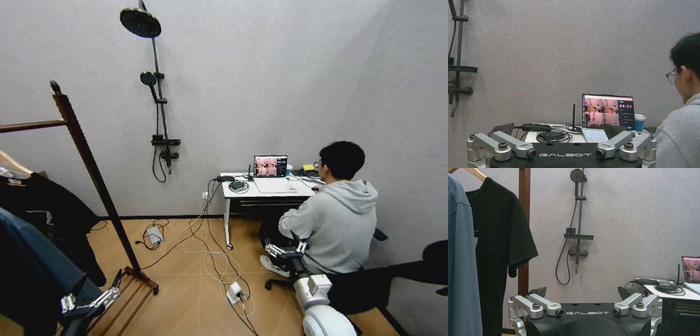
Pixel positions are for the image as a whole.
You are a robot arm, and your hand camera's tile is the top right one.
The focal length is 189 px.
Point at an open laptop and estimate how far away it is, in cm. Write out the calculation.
Pixel: (608, 113)
Edges: (582, 118), (634, 118)
Size in the image = 634 - 582 = 52 px
Physical size ≈ 33.6 cm
Depth = focal length * physical size / size in the image = 189 * 33.6 / 52 = 122.1 cm
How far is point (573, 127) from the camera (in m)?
1.156
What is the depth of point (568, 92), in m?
1.415
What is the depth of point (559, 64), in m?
1.409
